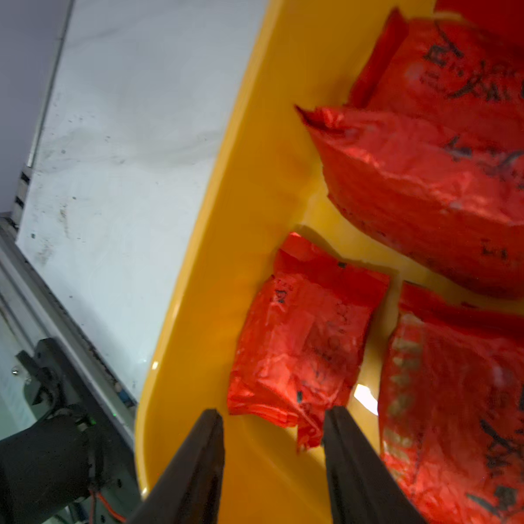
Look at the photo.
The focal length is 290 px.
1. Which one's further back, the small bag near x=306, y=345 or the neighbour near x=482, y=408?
The small bag.
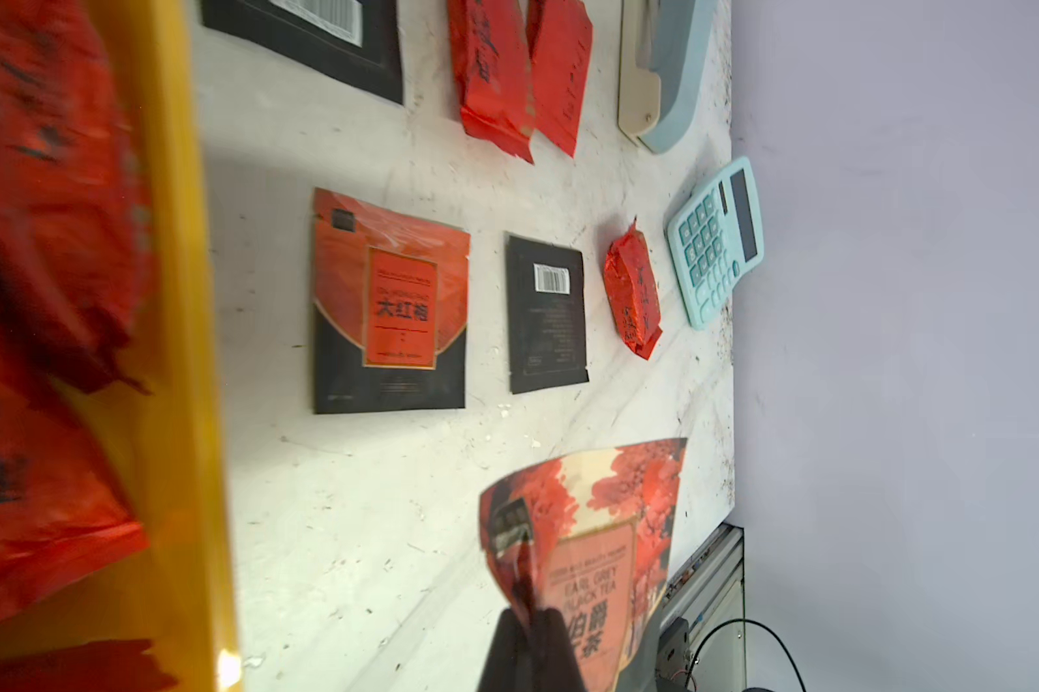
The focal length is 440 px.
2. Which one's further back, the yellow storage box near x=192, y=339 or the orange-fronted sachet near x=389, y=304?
The orange-fronted sachet.
